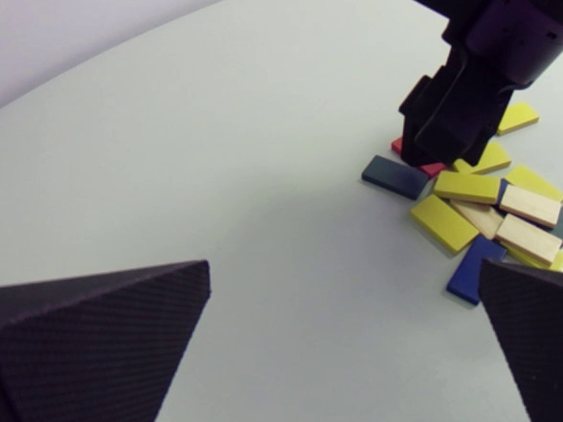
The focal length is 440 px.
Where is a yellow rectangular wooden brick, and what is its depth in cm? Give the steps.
Position in the image: (460, 187)
Edges: (435, 183), (499, 191)
Size in pixels = √((499 - 435)² + (191 - 183)²) = 64 px
Real size ≈ 4.3 cm
Depth = focal length × real size / size in pixels = 440 × 4.3 / 64 = 29.6 cm
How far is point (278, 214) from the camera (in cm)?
28.8
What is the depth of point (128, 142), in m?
0.356
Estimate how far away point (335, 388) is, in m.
0.204
